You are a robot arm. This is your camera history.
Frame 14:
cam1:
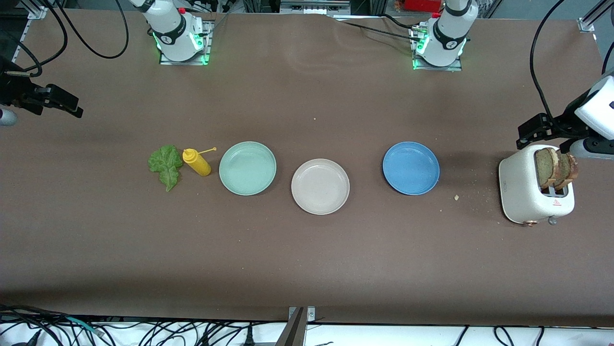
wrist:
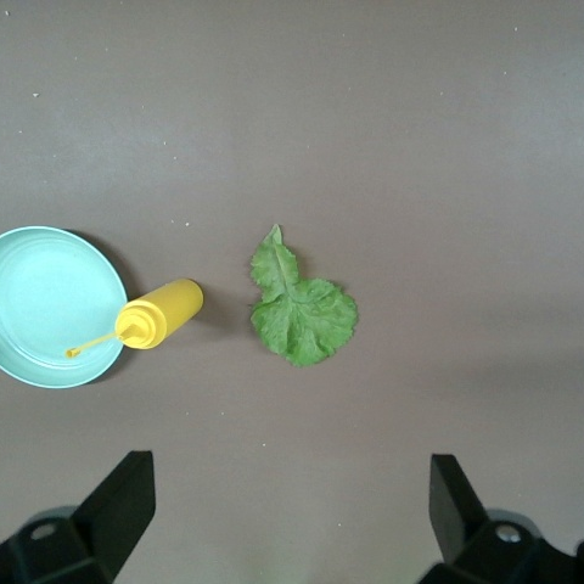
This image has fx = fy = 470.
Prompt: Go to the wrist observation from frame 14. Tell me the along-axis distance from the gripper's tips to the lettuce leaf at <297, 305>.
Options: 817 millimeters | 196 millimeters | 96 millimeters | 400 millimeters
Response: 400 millimeters

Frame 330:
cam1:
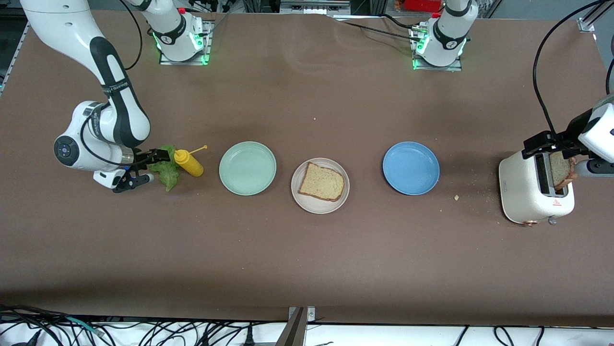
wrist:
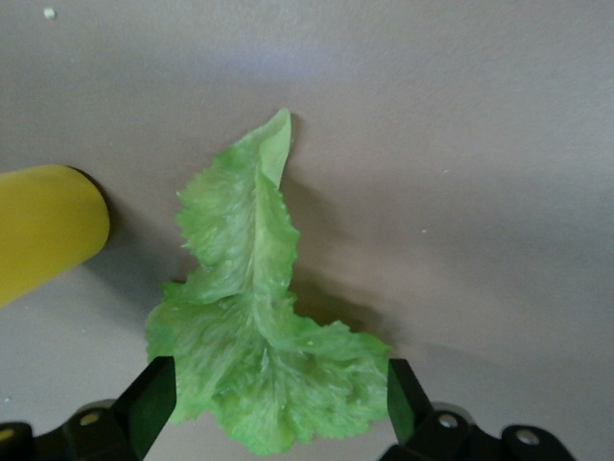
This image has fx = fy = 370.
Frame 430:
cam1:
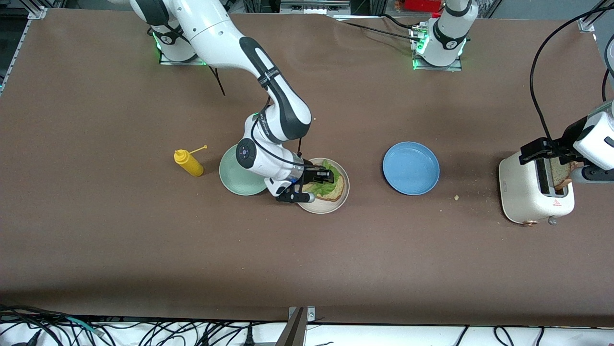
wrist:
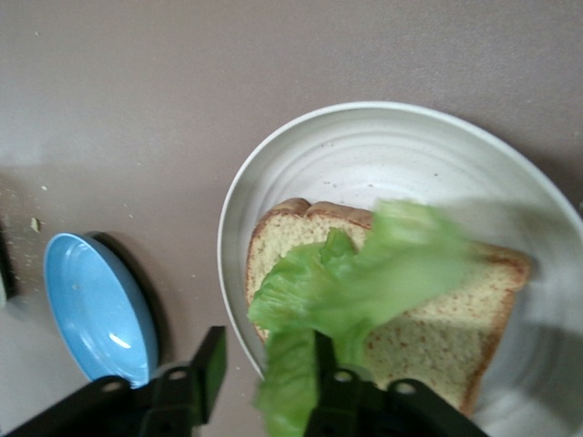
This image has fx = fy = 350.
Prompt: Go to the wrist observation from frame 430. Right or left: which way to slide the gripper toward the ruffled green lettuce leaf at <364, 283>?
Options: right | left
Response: right

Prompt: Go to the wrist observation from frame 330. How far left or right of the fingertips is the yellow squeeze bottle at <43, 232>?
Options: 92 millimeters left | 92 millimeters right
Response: 92 millimeters left

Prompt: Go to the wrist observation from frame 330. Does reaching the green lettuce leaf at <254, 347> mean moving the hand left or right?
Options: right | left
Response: left

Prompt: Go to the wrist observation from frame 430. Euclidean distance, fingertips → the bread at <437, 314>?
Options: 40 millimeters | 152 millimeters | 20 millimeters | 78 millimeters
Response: 78 millimeters

